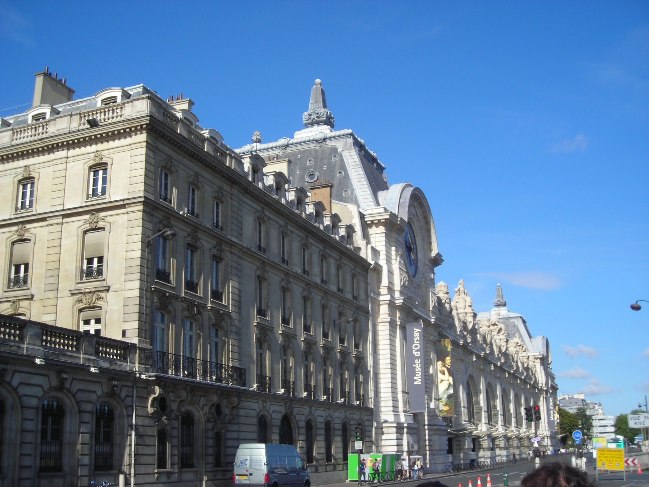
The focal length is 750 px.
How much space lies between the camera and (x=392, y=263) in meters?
58.1

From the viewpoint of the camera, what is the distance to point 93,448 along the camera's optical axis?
2550 cm

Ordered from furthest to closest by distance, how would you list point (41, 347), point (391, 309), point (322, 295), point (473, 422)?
point (473, 422)
point (391, 309)
point (322, 295)
point (41, 347)

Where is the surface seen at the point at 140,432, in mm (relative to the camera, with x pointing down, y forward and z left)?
(6993, 27531, 6782)

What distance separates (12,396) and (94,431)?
3916 millimetres

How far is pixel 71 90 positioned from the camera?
3894cm

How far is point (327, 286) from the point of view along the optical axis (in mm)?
47094

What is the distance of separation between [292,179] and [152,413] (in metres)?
38.0

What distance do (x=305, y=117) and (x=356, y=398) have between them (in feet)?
99.9

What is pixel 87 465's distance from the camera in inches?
986

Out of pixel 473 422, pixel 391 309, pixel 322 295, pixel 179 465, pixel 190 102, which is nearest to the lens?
pixel 179 465

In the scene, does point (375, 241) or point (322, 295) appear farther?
point (375, 241)

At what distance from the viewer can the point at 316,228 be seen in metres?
45.8

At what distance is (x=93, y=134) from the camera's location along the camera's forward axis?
31.2 meters

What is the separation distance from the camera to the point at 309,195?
5372 centimetres

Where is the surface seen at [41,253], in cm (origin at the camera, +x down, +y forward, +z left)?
(42, 3117, 1185)

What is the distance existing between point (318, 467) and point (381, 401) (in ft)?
40.8

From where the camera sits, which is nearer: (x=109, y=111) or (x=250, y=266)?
(x=109, y=111)

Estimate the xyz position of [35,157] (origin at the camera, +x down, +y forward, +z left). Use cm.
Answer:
(-376, 3266, 1264)

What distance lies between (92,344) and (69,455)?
12.1 ft

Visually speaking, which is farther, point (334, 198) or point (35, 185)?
point (334, 198)

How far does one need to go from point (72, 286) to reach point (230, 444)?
993cm

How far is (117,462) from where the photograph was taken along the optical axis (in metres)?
26.4
